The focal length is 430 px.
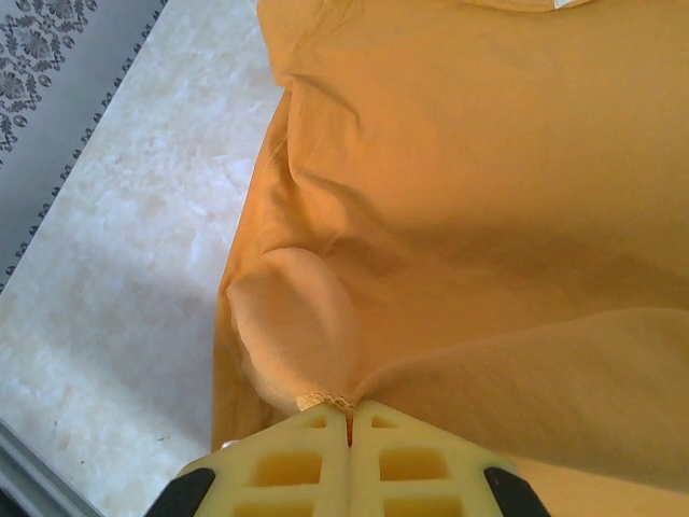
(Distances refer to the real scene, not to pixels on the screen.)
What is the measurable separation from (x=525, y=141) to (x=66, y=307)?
1.549 ft

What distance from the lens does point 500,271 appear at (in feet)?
0.972

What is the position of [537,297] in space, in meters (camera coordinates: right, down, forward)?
(0.129, 0.023, 0.281)

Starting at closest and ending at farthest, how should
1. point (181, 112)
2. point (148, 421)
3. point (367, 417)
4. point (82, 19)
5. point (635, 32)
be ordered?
1. point (367, 417)
2. point (635, 32)
3. point (148, 421)
4. point (181, 112)
5. point (82, 19)

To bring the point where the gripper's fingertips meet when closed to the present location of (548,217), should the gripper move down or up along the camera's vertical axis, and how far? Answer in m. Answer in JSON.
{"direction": "up", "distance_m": 0.067}

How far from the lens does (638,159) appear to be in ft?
0.927

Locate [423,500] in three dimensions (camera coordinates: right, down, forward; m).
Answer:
(0.011, 0.034, 0.061)

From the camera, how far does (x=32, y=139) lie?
1.754ft

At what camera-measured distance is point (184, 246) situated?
0.414m

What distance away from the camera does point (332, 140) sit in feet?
1.196

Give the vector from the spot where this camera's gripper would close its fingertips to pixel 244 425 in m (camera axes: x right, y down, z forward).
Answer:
(-0.075, 0.085, 0.219)

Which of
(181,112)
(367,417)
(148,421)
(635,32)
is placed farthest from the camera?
(181,112)

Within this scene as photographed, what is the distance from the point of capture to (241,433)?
310 mm

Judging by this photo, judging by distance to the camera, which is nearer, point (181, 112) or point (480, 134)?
point (480, 134)

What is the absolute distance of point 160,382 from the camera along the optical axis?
37.4 cm

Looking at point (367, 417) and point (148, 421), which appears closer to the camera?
point (367, 417)

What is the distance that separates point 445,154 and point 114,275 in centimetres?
34.8

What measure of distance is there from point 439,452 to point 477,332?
0.714ft

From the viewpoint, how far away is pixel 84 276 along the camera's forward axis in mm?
452

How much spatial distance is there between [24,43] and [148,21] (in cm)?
17.4

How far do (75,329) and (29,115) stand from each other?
0.293 metres

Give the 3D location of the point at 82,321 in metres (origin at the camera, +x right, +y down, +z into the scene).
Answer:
(-0.270, 0.060, 0.432)

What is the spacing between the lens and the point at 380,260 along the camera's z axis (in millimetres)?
321

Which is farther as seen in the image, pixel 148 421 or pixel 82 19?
pixel 82 19

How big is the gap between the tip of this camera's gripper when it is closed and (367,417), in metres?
0.013

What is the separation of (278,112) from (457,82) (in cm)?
16.4

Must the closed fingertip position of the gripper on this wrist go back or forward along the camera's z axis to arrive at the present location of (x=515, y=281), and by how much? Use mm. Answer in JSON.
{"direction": "forward", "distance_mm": 198}
